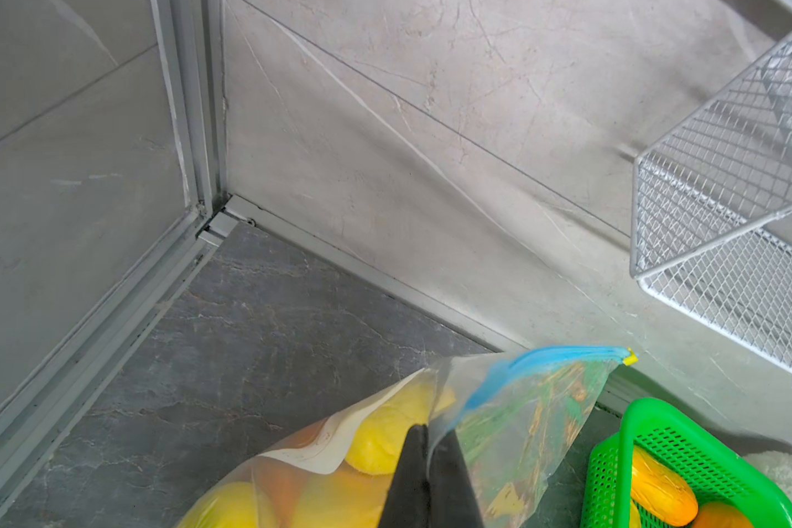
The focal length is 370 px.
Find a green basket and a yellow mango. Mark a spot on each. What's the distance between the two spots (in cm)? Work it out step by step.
Green basket: at (720, 477), depth: about 44.2 cm
Yellow mango: at (661, 491), depth: about 41.7 cm
Offset in the image plane: about 8.7 cm
Depth offset = 44.2 - 41.7 = 2.5 cm
Distance = sqrt(offset in the image plane^2 + depth offset^2) = sqrt(8.7^2 + 2.5^2) = 9.1 cm
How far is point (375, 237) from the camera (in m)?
0.444
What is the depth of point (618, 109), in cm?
26.7
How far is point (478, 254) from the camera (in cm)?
42.0
